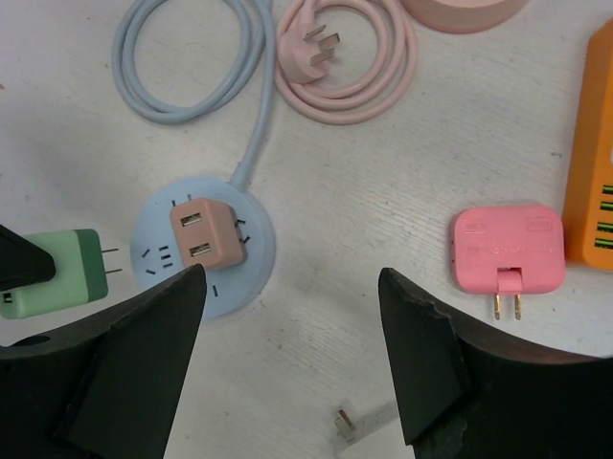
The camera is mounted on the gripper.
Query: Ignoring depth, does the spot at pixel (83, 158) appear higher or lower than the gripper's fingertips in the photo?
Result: higher
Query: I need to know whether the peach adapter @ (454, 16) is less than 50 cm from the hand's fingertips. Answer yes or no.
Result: yes
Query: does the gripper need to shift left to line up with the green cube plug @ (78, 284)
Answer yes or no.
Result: yes
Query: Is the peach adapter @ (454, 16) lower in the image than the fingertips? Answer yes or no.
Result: no
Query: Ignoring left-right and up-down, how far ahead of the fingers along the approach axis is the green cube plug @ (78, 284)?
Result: approx. 0.022 m
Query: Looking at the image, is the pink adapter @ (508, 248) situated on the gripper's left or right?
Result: right
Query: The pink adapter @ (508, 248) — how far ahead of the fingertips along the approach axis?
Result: approx. 0.062 m
